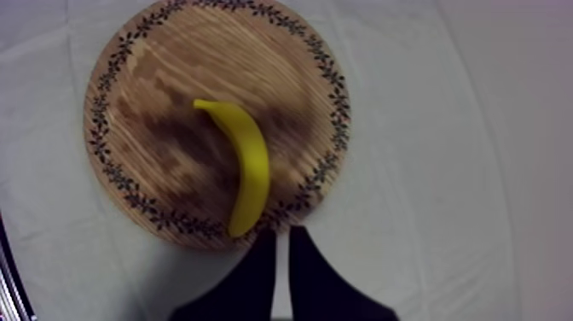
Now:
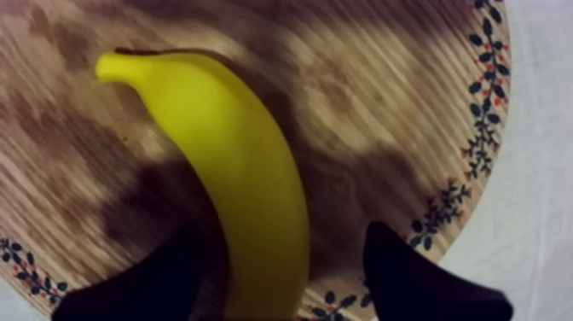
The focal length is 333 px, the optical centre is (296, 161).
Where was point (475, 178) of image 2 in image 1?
[339, 150]
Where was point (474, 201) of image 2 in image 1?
[341, 160]
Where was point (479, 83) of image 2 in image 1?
[335, 111]
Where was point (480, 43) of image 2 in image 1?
[334, 96]
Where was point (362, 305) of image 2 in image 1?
[296, 209]
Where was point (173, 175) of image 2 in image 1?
[216, 148]
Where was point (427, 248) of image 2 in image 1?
[322, 182]
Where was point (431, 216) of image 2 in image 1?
[321, 166]
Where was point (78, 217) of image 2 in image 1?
[169, 167]
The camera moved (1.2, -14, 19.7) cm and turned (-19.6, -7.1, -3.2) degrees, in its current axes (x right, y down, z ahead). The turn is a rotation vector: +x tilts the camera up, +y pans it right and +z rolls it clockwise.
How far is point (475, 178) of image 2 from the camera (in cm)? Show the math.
In image 1: (339, 150)
Lens distortion: too large to triangulate
Depth ≈ 14.2 cm
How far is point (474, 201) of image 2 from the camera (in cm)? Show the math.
In image 1: (341, 160)
Lens distortion: too large to triangulate
Depth ≈ 14.5 cm
